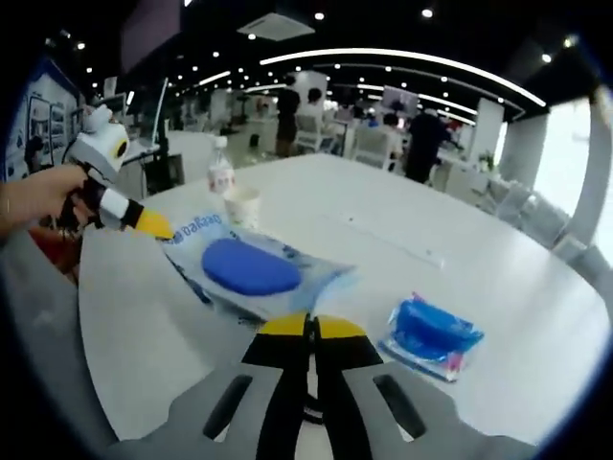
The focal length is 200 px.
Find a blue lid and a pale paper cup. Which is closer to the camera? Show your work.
Blue lid: pixel (235, 264), depth ~ 18.2 cm
Pale paper cup: pixel (239, 194), depth ~ 38.1 cm
Depths: 18.2 < 38.1
Answer: blue lid
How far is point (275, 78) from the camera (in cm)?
438.4
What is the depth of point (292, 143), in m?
3.084
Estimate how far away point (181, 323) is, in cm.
20.1
